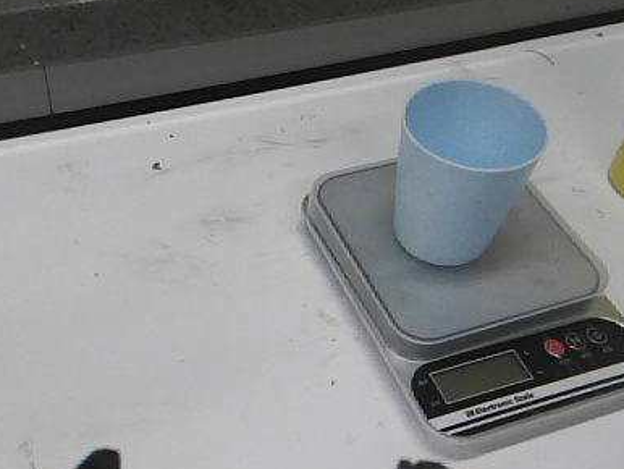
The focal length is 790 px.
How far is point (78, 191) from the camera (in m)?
0.540
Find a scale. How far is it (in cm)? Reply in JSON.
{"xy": [506, 348], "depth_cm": 44.6}
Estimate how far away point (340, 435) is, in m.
0.431
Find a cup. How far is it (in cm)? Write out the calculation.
Pixel: (474, 138)
Endpoints: (452, 263), (482, 83)
Size in pixels = sqrt((482 - 452)**2 + (263 - 83)**2) = 182 px
True size ~ 9.9 cm
Depth = focal length * true size / size in pixels = 790 * 9.9 / 182 = 43.0 cm
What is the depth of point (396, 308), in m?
0.442
